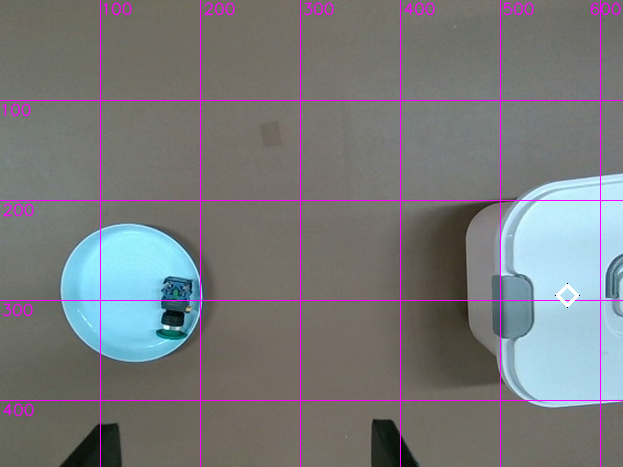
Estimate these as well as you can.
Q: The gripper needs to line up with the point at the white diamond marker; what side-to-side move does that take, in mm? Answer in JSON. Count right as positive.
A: {"right_mm": 308}
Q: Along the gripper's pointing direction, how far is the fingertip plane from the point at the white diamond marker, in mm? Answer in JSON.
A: {"answer_mm": 268}
